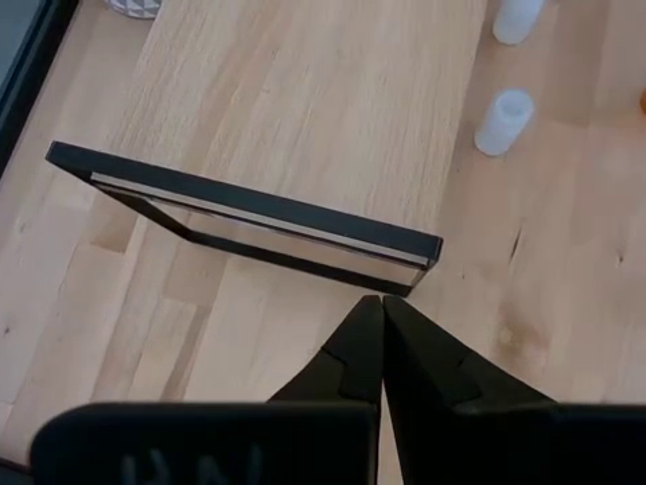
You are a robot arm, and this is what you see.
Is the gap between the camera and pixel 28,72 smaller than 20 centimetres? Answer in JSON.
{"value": false}
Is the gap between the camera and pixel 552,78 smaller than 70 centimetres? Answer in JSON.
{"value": true}
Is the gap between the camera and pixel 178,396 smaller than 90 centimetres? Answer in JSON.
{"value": true}
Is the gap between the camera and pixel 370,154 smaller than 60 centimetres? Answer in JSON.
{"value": true}
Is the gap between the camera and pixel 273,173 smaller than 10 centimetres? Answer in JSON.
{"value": false}
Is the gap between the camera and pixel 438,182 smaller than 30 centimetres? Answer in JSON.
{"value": true}
